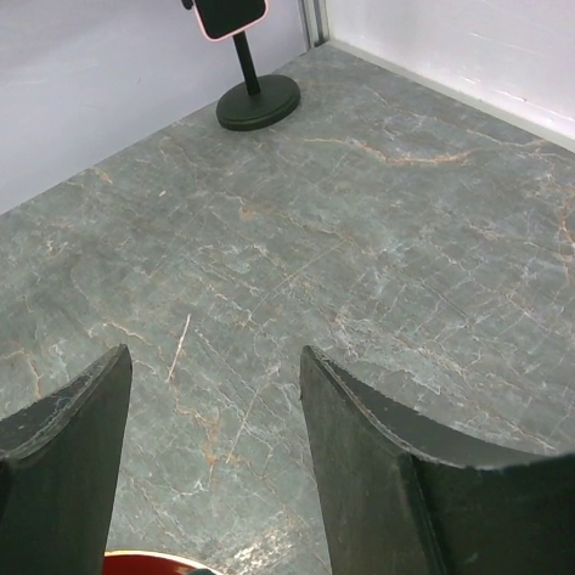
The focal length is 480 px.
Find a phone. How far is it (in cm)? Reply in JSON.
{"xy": [223, 18], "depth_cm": 49.9}
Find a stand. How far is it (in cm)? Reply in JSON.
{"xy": [255, 103], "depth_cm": 61.2}
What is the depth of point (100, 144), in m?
0.734
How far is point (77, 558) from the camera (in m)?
0.092
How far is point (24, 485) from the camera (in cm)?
6.8
